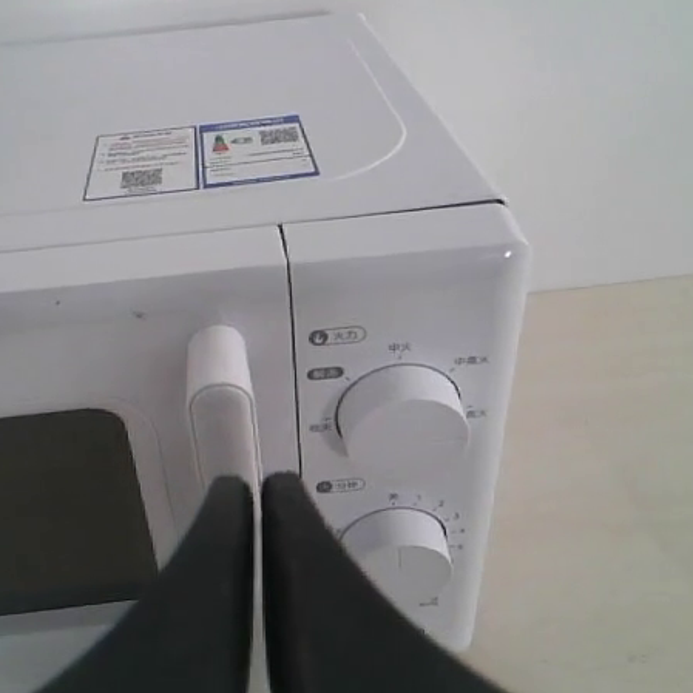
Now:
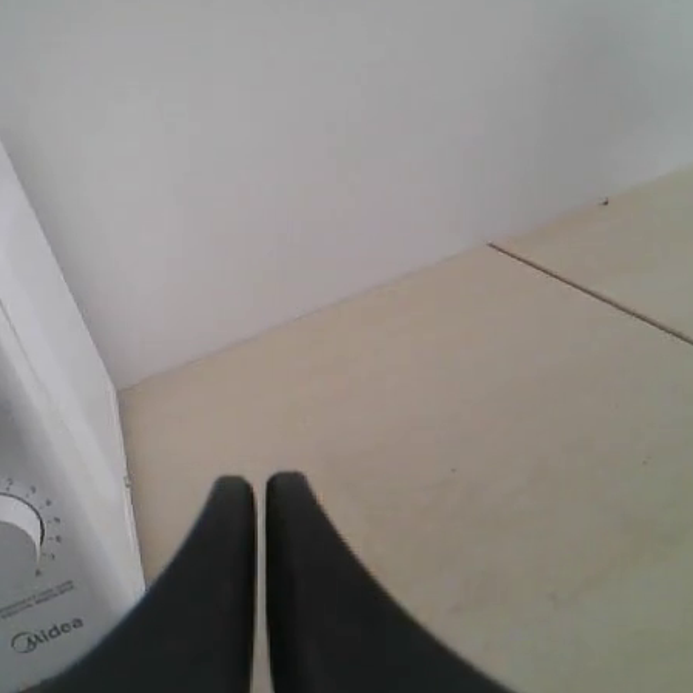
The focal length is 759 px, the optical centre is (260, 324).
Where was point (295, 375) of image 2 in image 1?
[572, 367]
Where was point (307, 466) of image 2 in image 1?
[607, 493]
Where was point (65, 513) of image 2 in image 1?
[471, 543]
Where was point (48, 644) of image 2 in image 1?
hidden
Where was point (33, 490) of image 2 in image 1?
[456, 516]
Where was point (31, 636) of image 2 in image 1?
hidden
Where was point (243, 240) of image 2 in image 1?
[552, 200]
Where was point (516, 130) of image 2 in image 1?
out of view
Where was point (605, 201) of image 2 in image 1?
out of view
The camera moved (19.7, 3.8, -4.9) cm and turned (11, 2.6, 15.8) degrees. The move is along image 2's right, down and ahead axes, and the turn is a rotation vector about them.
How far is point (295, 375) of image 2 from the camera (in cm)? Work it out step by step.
Same point in image 1: (572, 367)
Lens distortion: small
Without the rotation = (572, 367) rotated by (-11, -2.6, -15.8) degrees = (558, 429)
Disparity in x = 558 - 295 = 263 px
Pixels from centre = 558 - 260 = 298 px
Depth = (focal length · move right - pixels from centre · move ahead) / disparity = (759 · 19.7 - 298 · (-4.9)) / 263 = (14952.3 - (-1460.2)) / 263 = 16412.5 / 263 = 62.4 cm
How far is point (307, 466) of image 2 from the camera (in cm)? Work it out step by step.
Same point in image 1: (607, 493)
Lens distortion: small
Without the rotation = (607, 493) rotated by (-11, -2.6, -15.8) degrees = (636, 545)
Disparity in x = 636 - 307 = 329 px
Pixels from centre = 636 - 260 = 376 px
Depth = (focal length · move right - pixels from centre · move ahead) / disparity = (759 · 19.7 - 376 · (-4.9)) / 329 = (14952.3 - (-1842.4)) / 329 = 16794.7 / 329 = 51.0 cm
